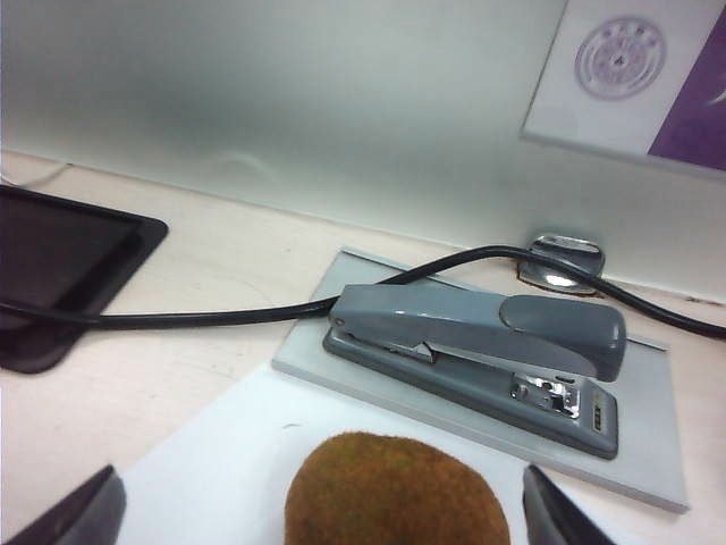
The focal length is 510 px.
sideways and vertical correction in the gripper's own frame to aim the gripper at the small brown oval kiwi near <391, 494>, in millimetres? Move 15 millimetres right and 47 millimetres down.
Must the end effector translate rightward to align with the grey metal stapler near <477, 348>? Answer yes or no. Yes.
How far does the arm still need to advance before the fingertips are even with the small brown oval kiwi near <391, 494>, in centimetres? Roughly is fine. 3 centimetres forward.
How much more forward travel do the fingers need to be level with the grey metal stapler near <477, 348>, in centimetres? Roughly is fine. It's 10 centimetres.
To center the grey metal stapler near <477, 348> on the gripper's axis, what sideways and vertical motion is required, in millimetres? You'd move 51 millimetres right and 57 millimetres down.
